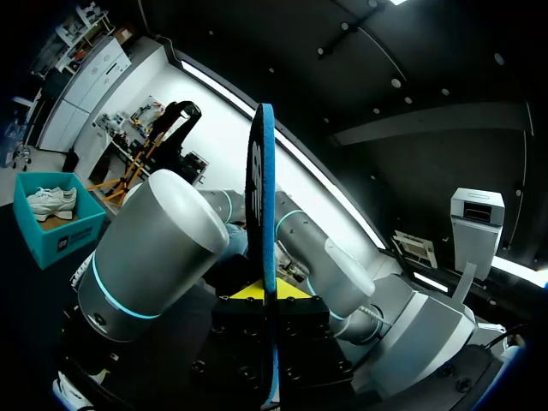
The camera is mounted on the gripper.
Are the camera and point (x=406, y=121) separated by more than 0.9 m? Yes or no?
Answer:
Yes.
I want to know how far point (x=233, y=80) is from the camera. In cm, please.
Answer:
About 239.7 cm.
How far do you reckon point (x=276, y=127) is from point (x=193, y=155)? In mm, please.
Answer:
About 1406 mm.
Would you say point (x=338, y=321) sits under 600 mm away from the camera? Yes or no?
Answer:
Yes.
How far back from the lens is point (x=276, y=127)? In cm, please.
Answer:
About 274.7 cm.
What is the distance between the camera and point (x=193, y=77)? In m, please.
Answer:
About 2.523 m.
